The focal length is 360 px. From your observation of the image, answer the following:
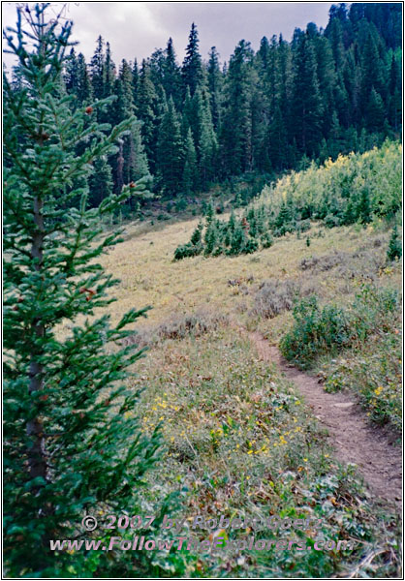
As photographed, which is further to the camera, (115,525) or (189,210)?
(189,210)

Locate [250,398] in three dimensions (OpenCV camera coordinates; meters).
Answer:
(0.74, 1.67, 5.60)

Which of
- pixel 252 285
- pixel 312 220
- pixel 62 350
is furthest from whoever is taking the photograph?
pixel 312 220

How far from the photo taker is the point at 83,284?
112 inches

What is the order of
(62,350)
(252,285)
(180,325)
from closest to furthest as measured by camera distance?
(62,350), (180,325), (252,285)

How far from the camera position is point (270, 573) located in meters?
2.90

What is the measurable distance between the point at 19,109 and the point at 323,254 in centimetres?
1192

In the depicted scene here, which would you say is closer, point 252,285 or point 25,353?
point 25,353

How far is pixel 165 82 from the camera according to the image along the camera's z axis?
218ft

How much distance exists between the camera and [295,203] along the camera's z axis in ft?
75.0

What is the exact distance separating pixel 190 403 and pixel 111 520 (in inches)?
111

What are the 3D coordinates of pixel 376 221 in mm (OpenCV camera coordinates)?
(6786, -2703, 14172)

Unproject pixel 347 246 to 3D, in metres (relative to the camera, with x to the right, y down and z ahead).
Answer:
(5.22, -1.59, 13.10)

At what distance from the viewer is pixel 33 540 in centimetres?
251

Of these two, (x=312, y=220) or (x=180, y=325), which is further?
(x=312, y=220)

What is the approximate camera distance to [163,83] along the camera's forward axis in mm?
66562

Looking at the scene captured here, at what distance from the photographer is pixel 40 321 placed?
282 cm

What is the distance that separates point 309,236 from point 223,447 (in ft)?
45.7

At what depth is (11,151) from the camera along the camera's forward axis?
106 inches

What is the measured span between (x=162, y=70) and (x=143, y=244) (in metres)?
54.7

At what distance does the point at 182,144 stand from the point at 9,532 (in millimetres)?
50414

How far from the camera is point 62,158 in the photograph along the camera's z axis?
2.70 m

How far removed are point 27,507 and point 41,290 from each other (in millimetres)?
1596
